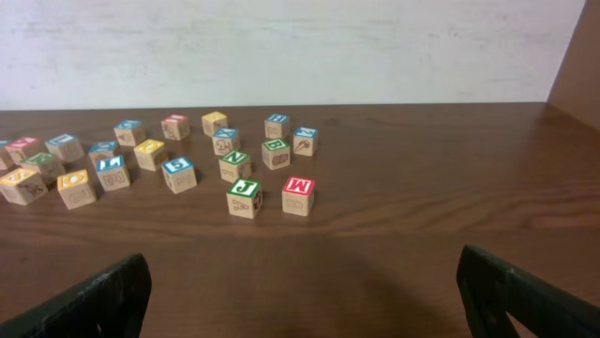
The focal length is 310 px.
sideways offset the B-sided cube near (x=245, y=193) vs gripper
Measure in centimetres. Number only. Count right as positive.
-5.7

In the direction the gripper is pointing, how far off is the B-sided cube near (x=245, y=193) (centimetres)? Number only.
21.3

